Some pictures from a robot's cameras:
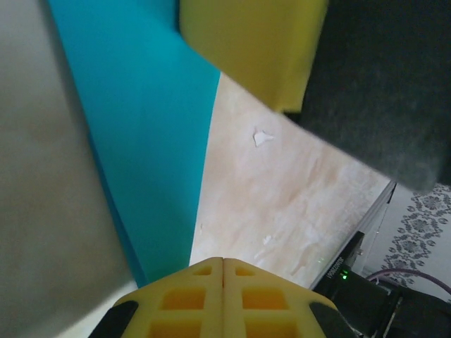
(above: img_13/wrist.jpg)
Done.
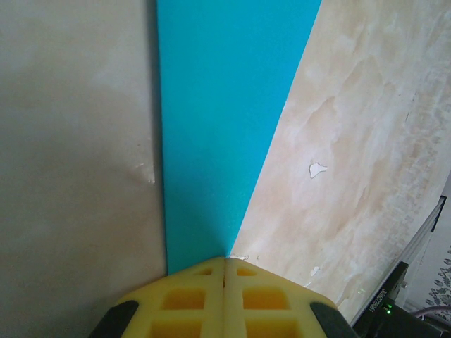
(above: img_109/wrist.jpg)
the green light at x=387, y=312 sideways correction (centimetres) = right by 20.0
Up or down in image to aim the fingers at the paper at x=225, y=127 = up
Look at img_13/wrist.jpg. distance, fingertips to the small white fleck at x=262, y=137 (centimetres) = 5.8
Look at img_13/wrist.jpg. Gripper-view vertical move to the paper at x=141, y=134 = up
